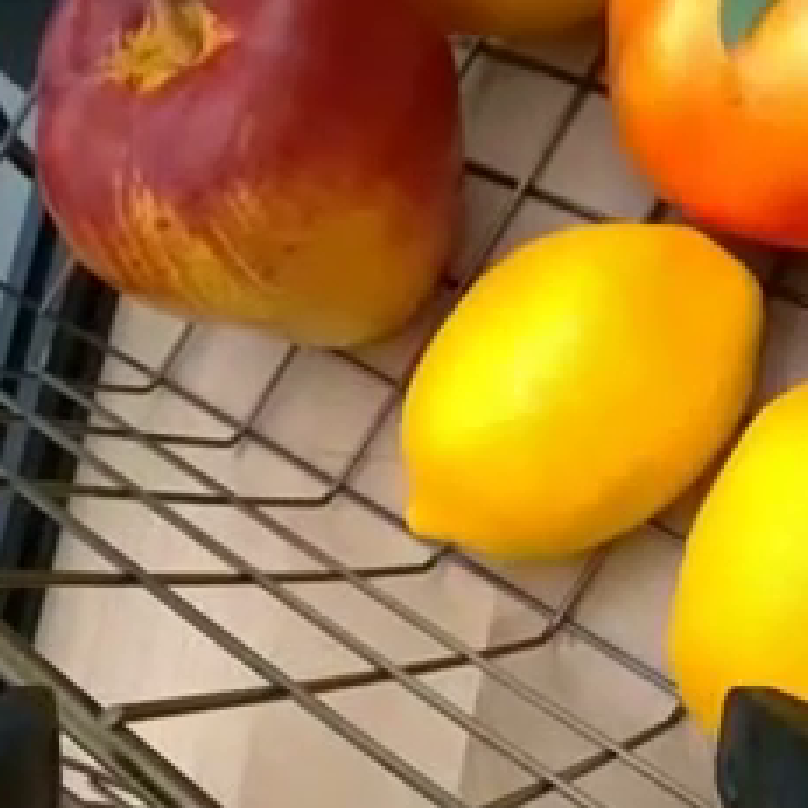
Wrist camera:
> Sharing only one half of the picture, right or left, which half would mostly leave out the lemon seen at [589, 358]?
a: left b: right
a: left
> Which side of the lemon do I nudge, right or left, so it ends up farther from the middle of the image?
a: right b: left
b: left
